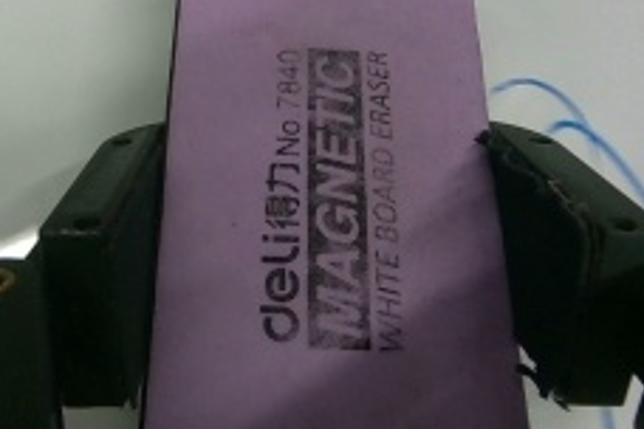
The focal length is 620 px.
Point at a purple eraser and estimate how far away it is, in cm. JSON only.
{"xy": [334, 379], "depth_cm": 7.5}
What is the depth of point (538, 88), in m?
0.133
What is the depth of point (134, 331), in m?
0.074
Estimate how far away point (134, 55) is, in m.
0.131
